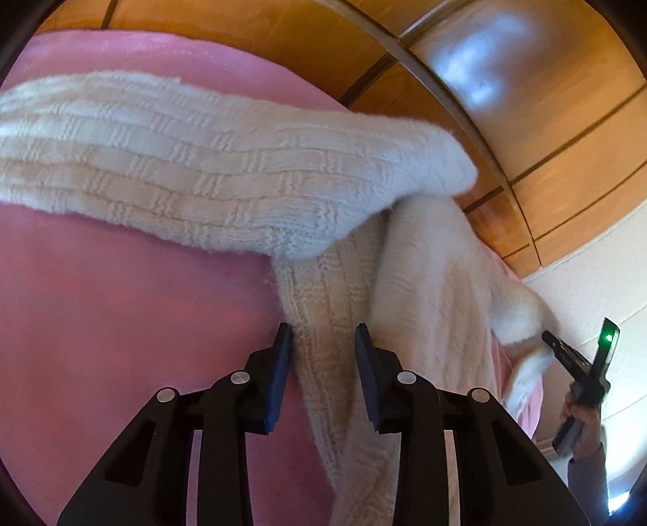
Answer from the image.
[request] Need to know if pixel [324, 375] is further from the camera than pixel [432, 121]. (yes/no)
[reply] no
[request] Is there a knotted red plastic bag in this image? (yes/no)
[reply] no
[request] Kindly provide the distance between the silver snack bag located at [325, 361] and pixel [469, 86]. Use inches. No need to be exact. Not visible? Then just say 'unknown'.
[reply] unknown
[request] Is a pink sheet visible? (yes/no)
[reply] yes
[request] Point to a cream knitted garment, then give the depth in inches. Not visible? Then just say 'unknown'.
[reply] [227, 170], 4 in
